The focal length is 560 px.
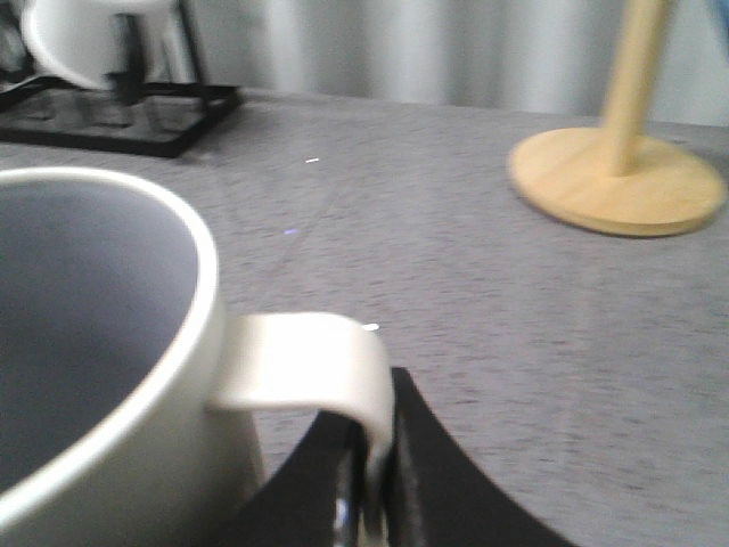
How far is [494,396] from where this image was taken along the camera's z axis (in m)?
0.239

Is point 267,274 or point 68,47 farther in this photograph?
point 68,47

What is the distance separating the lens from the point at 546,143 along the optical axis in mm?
414

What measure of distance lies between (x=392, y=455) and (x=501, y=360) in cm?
18.2

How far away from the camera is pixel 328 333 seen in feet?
0.297

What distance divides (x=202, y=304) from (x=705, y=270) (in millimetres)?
312

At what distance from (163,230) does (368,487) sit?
2.17 inches

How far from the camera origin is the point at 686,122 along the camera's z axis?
495mm

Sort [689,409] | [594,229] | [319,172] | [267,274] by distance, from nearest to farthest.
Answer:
[689,409] → [267,274] → [594,229] → [319,172]

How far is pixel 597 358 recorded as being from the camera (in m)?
0.256

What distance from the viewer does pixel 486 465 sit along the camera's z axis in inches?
8.35

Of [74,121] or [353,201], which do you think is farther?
[74,121]

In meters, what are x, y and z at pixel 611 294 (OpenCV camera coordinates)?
(0.129, 0.018, 0.292)

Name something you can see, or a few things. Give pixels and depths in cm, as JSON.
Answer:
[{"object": "wooden stand", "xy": [622, 171], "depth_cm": 36.5}]

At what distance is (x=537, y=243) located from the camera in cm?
33.3

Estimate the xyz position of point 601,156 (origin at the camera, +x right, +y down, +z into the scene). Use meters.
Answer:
(0.160, -0.069, 0.375)

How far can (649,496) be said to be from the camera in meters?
0.200

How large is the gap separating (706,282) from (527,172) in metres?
0.128
